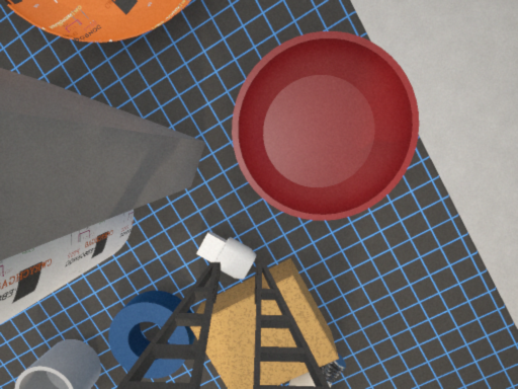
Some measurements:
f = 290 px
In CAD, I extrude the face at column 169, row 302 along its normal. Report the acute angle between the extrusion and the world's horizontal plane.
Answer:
0°
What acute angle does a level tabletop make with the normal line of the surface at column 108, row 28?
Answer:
66°
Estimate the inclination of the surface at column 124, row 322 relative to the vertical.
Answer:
90°
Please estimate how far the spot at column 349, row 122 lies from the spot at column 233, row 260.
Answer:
12.6 cm
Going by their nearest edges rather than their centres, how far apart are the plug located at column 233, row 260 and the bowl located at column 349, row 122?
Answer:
4.4 cm
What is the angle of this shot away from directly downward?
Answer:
9°
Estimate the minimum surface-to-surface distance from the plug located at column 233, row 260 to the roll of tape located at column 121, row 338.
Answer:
4.4 cm
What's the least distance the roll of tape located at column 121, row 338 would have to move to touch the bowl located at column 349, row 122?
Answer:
11.0 cm
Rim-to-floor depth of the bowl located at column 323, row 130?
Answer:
2.3 cm
